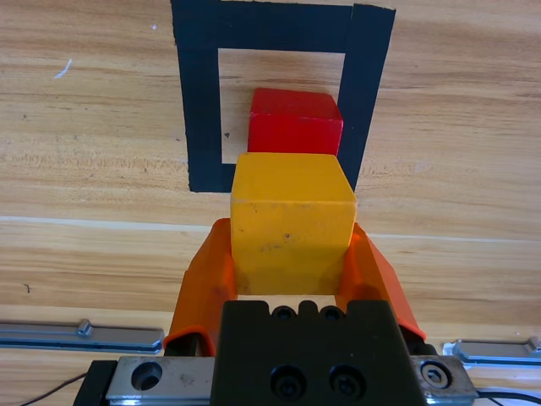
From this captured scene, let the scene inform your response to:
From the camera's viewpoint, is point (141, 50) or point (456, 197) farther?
point (456, 197)

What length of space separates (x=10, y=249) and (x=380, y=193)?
26.0cm

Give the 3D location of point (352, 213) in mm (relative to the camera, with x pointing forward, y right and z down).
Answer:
(109, 27, 1)

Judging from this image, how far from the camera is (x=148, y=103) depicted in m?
0.176

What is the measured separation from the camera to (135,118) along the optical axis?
0.181 m

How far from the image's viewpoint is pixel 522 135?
0.600 ft

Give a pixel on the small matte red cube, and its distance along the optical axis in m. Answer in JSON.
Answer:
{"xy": [297, 130], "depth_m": 0.141}

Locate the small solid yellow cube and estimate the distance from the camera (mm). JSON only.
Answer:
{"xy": [292, 221], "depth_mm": 110}

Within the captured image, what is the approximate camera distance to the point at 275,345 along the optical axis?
71mm

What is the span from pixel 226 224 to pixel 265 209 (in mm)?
33

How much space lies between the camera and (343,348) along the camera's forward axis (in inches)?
2.76

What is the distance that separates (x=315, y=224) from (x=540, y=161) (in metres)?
0.167

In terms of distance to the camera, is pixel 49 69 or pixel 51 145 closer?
pixel 49 69

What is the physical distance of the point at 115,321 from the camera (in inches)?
11.09

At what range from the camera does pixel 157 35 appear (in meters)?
0.157

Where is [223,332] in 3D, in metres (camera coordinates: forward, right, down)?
(0.074, -0.010, 0.027)

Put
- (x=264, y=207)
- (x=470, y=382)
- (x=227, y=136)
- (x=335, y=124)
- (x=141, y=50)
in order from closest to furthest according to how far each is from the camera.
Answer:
(x=470, y=382)
(x=264, y=207)
(x=335, y=124)
(x=141, y=50)
(x=227, y=136)

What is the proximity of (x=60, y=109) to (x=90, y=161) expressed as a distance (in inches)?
1.25

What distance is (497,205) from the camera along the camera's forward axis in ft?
0.685
